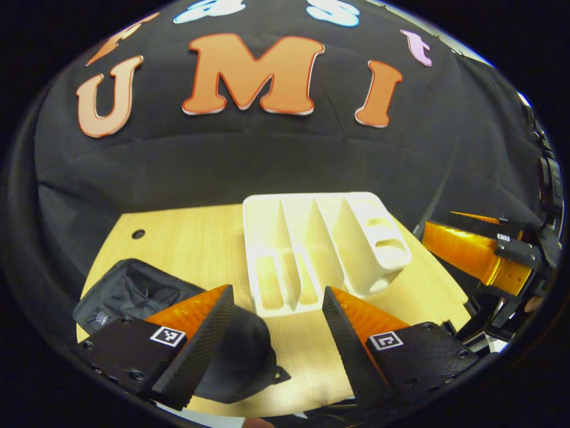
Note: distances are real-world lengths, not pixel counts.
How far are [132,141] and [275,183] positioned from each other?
1.723ft

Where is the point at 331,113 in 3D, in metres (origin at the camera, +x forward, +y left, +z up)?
(0.490, -0.143, 0.346)

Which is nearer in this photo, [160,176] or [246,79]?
[246,79]

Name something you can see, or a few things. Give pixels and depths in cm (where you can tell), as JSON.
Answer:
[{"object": "white bookshelf rack", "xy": [316, 249]}, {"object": "light wooden table", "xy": [185, 238], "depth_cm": 54.7}, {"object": "black schoolbag", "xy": [138, 291]}]

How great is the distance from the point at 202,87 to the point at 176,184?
0.37 metres

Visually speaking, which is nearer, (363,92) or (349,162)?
(363,92)

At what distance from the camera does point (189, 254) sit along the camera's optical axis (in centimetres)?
49.7

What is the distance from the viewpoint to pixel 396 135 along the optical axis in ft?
1.80

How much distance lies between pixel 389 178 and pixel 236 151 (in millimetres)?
591

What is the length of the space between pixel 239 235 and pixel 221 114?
414 mm

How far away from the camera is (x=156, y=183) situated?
0.54m

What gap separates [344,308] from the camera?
0.340 ft

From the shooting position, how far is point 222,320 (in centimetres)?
10.3

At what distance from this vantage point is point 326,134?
0.54 m

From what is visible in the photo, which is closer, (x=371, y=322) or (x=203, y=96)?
(x=371, y=322)

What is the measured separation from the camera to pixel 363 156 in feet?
2.02

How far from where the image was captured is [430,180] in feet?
2.26

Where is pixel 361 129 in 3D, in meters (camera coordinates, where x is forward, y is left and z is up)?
(0.540, -0.257, 0.317)
